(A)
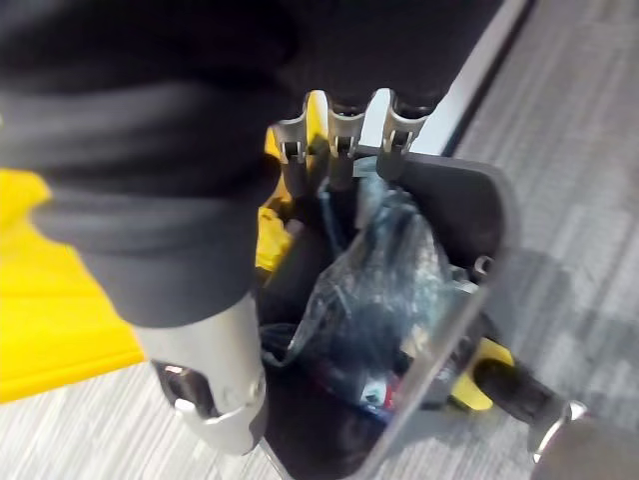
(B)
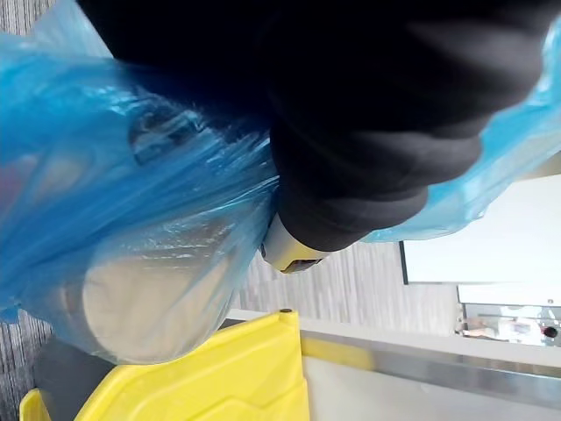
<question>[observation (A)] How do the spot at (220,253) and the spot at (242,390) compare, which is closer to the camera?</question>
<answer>the spot at (220,253)</answer>
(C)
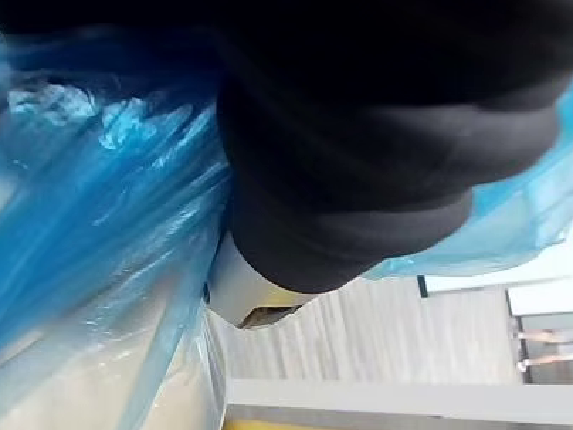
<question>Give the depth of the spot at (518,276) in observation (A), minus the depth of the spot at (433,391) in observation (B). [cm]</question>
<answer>23.8 centimeters</answer>
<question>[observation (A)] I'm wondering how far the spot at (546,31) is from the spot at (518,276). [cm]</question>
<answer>roughly 56.3 centimeters</answer>
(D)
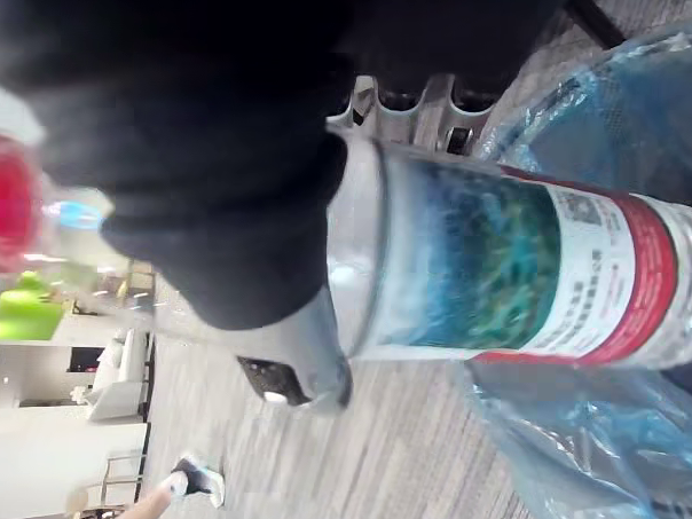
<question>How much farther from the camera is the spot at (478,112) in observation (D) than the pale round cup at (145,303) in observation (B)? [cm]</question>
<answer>2.9 centimeters</answer>
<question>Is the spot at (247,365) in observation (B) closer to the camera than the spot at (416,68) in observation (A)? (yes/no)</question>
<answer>no</answer>
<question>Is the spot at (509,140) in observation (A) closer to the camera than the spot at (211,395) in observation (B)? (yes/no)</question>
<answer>no</answer>
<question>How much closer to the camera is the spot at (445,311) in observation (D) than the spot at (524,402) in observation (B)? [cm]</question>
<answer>17.8 centimeters</answer>
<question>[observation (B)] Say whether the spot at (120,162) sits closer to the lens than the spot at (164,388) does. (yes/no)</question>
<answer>yes</answer>
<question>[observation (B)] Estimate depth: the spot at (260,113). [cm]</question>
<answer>roughly 7.5 centimeters</answer>
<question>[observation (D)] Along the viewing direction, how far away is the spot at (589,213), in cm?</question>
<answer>roughly 10.2 centimeters</answer>
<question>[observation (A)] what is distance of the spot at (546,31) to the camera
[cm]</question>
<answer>roughly 66.2 centimeters</answer>
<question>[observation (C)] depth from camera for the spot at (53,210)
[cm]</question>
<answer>roughly 8.9 centimeters</answer>
